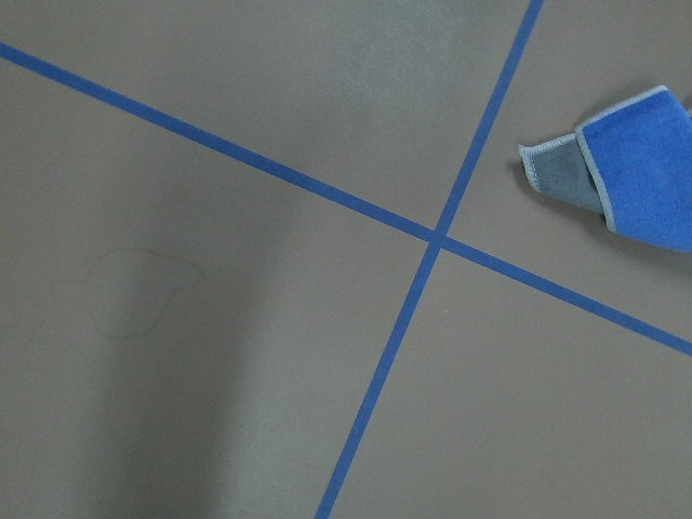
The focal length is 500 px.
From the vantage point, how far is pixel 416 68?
0.39 metres

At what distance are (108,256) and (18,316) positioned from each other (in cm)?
7.6

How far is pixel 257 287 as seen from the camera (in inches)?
14.80

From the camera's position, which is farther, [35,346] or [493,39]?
[493,39]

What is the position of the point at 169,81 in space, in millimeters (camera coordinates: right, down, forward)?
(-132, -131, 370)

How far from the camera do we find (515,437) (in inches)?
15.49

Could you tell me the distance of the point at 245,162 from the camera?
1.230ft

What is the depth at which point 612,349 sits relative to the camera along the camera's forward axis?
401mm

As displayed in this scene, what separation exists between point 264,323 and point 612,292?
10.94 inches

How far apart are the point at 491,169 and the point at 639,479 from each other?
0.913ft

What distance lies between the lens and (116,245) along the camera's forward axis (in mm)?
367

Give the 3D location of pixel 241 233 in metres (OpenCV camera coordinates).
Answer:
(-0.079, -0.019, 0.375)

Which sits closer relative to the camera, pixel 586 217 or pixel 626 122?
pixel 626 122

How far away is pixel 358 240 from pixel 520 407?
0.18 metres

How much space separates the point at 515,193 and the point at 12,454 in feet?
1.39

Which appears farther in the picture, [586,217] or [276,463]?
[586,217]

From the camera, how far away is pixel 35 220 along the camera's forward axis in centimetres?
36.2

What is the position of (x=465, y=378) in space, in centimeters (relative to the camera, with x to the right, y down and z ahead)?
(9.2, 9.5, 39.0)

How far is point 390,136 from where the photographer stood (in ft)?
1.26

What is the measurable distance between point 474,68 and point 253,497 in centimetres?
37.0

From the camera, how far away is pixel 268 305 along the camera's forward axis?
14.82 inches
